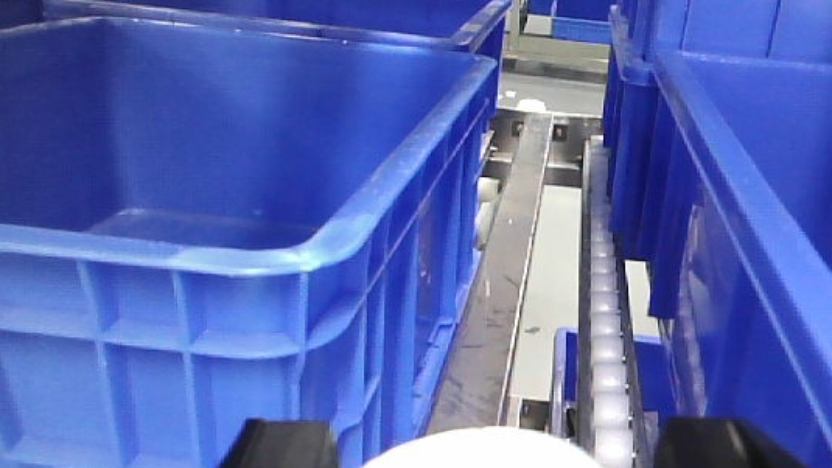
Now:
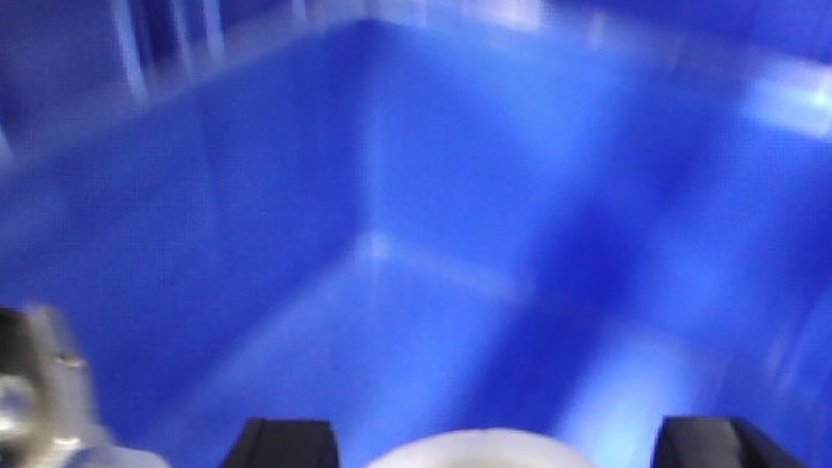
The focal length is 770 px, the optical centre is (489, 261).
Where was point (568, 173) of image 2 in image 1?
[266, 118]
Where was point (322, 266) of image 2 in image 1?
[88, 210]
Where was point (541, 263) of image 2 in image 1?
[263, 191]
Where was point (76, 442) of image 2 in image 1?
out of view
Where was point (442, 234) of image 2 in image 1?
[185, 187]
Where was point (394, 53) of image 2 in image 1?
[125, 52]
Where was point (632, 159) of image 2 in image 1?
[305, 98]
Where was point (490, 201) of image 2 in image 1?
[216, 152]
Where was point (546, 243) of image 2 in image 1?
[263, 175]
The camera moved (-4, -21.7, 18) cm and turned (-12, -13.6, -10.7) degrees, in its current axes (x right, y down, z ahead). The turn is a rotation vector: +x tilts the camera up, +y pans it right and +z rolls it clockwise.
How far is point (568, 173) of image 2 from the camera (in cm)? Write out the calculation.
In image 1: (266, 118)
Lens distortion: small
Corrected for the turn = (266, 118) rotated by (12, 13.6, 10.7) degrees = (492, -73)
Shift in y = -73 - 173 = -246 px
Pixels from centre = -73 - 261 = -334 px
Depth = (focal length × move down - pixels from centre × move ahead) / shift = (770 × (-21.7) - (-334) × 18) / (-246) = (-16709 - (-6012)) / (-246) = -10697 / (-246) = 43.5 cm
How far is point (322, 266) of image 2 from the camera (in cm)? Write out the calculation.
In image 1: (88, 210)
Lens distortion: small
Corrected for the turn = (88, 210) rotated by (12, 13.6, 10.7) degrees = (316, 0)
Shift in y = 0 - 266 = -266 px
Pixels from centre = 0 - 261 = -261 px
Depth = (focal length × move down - pixels from centre × move ahead) / shift = (770 × (-21.7) - (-261) × 18) / (-266) = (-16709 - (-4698)) / (-266) = -12011 / (-266) = 45.2 cm
